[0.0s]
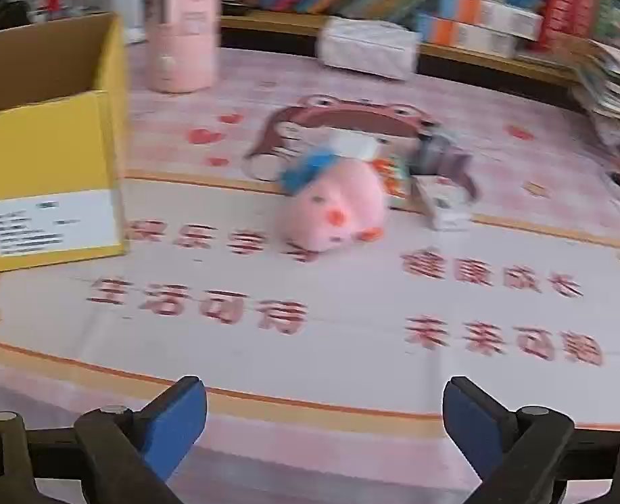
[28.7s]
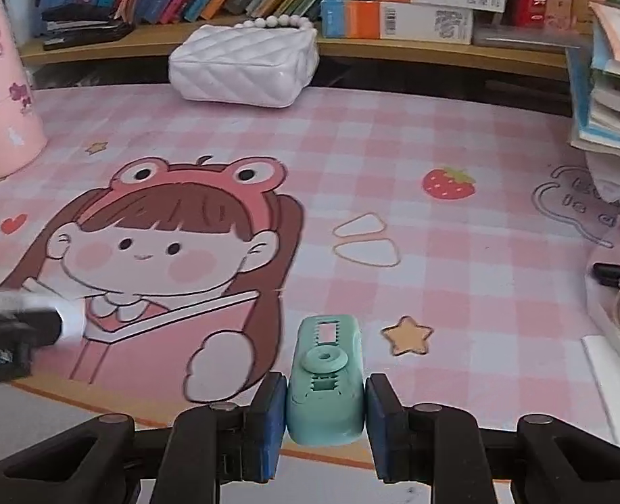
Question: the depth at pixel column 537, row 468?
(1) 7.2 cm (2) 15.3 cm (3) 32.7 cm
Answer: (1) 7.2 cm

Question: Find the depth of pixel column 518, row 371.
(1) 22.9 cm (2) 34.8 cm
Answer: (1) 22.9 cm

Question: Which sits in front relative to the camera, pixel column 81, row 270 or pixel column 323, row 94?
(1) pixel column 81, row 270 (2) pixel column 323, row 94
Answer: (1) pixel column 81, row 270

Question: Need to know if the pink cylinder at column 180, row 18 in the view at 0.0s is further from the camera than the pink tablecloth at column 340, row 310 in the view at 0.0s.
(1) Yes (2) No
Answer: (1) Yes

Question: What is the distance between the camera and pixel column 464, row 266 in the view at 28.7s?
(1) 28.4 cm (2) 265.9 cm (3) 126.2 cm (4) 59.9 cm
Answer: (1) 28.4 cm

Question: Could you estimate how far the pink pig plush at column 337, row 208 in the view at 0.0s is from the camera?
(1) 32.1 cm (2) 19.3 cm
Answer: (1) 32.1 cm

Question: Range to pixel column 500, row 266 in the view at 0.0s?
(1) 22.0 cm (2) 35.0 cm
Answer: (2) 35.0 cm

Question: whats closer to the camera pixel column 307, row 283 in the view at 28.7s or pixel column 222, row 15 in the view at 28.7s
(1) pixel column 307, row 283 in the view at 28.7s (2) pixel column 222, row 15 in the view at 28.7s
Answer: (1) pixel column 307, row 283 in the view at 28.7s

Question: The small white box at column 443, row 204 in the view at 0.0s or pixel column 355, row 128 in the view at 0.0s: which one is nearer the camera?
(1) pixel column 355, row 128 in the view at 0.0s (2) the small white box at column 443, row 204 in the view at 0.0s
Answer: (2) the small white box at column 443, row 204 in the view at 0.0s

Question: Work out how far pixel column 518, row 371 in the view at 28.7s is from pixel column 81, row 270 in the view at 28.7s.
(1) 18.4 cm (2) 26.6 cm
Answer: (2) 26.6 cm

